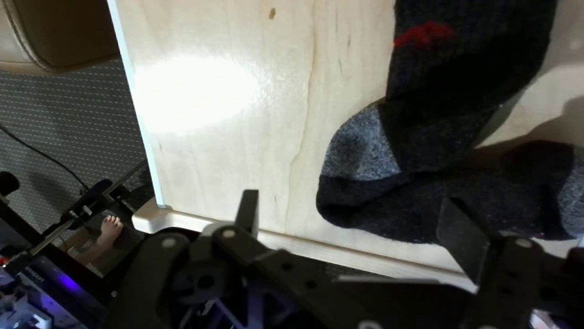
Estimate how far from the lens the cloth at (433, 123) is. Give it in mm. 187 millimetres
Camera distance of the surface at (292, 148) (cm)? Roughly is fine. 26 centimetres
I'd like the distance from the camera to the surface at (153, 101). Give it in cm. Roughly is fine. 28 centimetres
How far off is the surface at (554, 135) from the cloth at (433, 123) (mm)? 77 millimetres
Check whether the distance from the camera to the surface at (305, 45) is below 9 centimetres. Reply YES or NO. NO
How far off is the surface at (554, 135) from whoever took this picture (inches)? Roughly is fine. 8 inches
